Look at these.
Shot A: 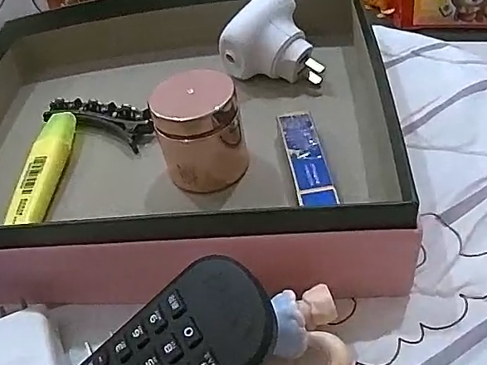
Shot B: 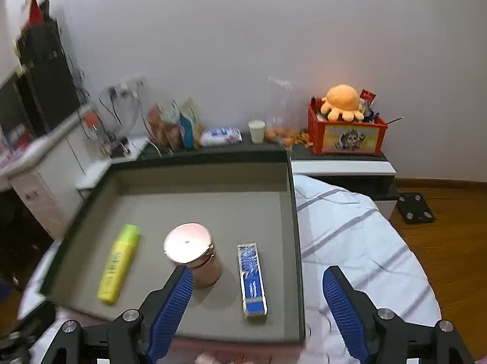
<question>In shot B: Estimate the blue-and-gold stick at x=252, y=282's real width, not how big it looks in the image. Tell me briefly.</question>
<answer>My estimate is 0.022 meters.</answer>
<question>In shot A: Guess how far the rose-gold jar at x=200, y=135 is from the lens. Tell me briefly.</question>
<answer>The rose-gold jar at x=200, y=135 sits about 0.249 meters away.</answer>
